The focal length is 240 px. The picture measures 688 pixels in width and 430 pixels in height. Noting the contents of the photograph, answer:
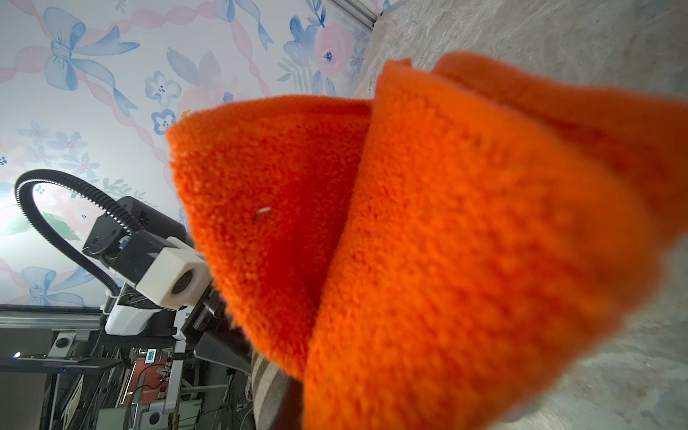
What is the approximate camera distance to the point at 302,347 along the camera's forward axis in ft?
0.207

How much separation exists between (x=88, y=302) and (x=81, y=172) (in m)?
0.355

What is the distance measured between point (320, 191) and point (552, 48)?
16.41 inches

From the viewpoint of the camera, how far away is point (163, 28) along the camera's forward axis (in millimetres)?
583

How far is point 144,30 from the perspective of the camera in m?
0.568

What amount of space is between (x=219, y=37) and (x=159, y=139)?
297mm

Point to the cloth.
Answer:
[447, 242]

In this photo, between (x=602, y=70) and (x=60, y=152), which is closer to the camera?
(x=602, y=70)

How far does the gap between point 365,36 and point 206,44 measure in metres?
0.482

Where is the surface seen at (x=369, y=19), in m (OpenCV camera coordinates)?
(0.128, -0.573, 0.753)

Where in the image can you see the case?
(268, 387)

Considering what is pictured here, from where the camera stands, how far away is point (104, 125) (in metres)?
0.577

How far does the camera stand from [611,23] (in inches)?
10.31

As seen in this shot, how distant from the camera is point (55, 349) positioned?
62.8 centimetres

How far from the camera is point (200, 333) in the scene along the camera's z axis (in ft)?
0.721

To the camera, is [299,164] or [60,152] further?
[60,152]

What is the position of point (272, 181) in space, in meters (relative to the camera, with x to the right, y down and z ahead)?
(-0.015, -0.008, 0.064)

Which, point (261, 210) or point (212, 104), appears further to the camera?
point (212, 104)

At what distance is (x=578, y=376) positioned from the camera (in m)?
0.231
